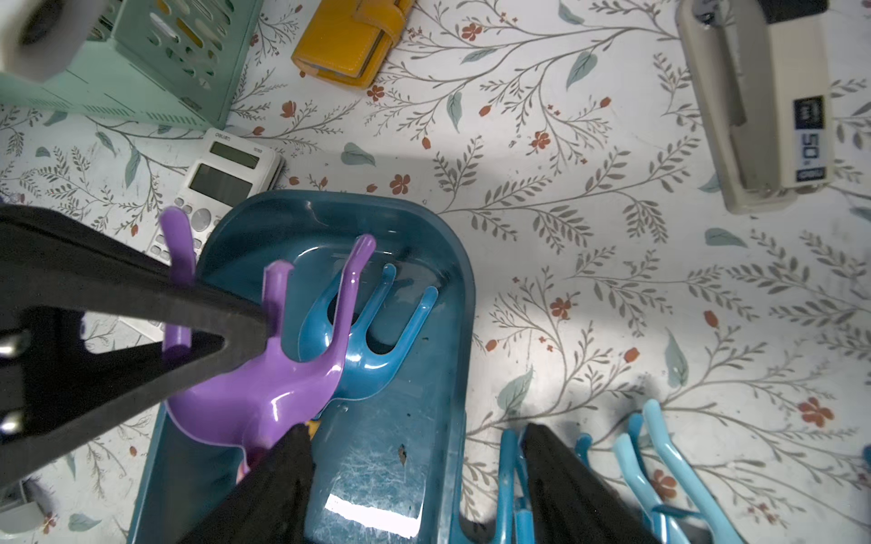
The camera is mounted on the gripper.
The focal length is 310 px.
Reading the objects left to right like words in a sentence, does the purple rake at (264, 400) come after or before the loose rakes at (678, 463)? before
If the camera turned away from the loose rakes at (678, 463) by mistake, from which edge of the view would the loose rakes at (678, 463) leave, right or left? right
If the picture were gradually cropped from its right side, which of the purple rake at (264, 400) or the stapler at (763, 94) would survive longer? the purple rake
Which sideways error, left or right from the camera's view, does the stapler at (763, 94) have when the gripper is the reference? right
